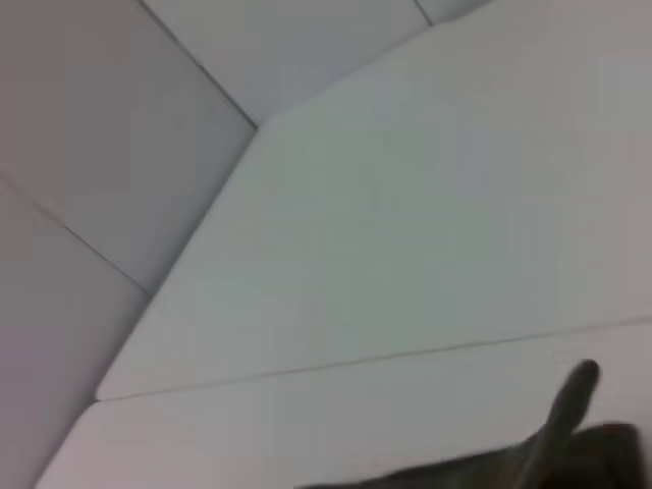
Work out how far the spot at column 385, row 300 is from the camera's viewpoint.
about 54.2 centimeters
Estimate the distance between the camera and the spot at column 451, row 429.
about 39.6 centimeters
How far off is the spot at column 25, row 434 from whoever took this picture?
about 79.6 centimeters
